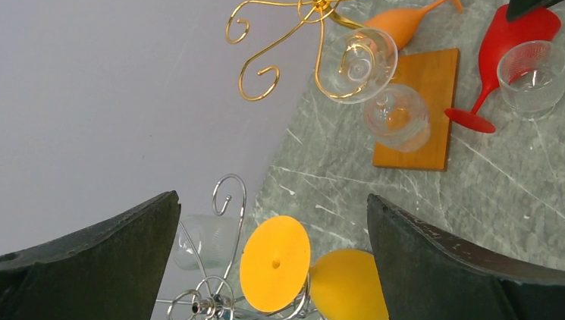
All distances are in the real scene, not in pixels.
**Give an estimate of the distance between the spot at pixel column 557, row 133 and the spot at pixel column 215, row 81.**
21.4 in

**Give an estimate of the distance between the spot at pixel column 222, row 300 and the spot at pixel column 68, row 61.**
15.2 in

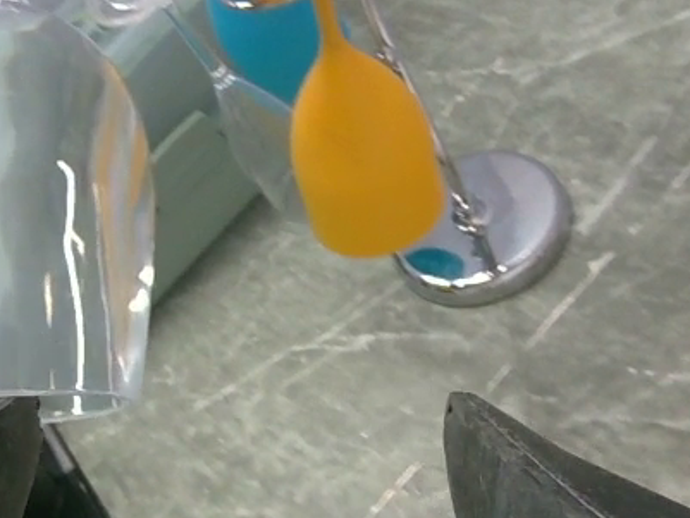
**Give an estimate of the distance between the spot at pixel column 456, row 42 and the spot at pixel column 585, row 190.**
9.9 in

**Give an estimate of the distance between the spot at pixel column 594, row 121 and the spot at pixel column 154, row 431.**
18.5 in

